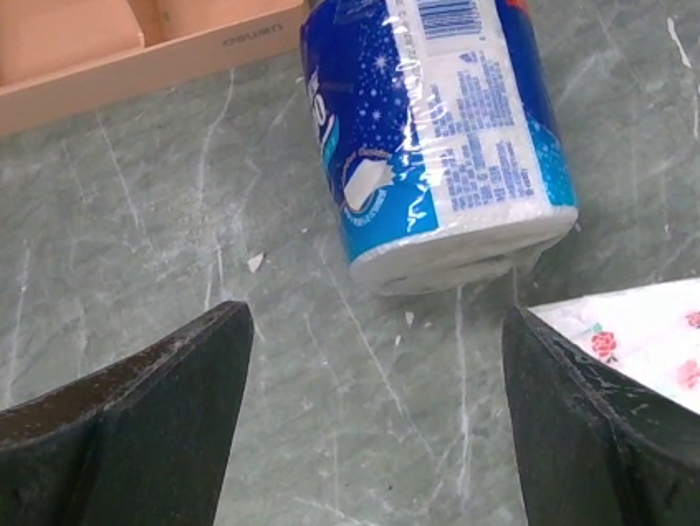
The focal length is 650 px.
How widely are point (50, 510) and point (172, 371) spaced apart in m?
0.036

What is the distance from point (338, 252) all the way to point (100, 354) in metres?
0.134

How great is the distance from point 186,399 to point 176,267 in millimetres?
247

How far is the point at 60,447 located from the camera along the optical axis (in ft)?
0.244

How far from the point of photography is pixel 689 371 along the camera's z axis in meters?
0.220

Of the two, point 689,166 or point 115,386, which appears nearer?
point 115,386

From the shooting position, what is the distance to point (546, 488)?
10.4 centimetres

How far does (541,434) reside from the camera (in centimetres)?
10.8

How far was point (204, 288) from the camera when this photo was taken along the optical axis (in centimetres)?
34.6

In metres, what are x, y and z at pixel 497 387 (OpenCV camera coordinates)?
(0.075, 0.063, 0.327)

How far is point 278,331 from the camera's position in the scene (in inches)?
13.39

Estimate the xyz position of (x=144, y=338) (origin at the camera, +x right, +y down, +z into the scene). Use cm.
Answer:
(-10.6, 3.9, 34.6)

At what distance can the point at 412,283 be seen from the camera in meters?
0.287

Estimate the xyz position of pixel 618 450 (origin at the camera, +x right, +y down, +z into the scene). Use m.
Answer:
(0.030, 0.021, 0.070)

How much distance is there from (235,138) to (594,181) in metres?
0.195

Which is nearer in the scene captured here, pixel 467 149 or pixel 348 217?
pixel 467 149

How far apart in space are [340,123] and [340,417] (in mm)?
153

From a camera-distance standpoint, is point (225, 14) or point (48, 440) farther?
point (225, 14)

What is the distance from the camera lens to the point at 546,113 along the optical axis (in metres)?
0.255

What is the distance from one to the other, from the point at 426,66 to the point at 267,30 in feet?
0.412

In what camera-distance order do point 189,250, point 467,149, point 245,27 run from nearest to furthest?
point 467,149 → point 245,27 → point 189,250

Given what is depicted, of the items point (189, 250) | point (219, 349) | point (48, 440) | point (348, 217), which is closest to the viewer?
point (48, 440)

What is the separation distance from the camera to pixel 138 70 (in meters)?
0.336
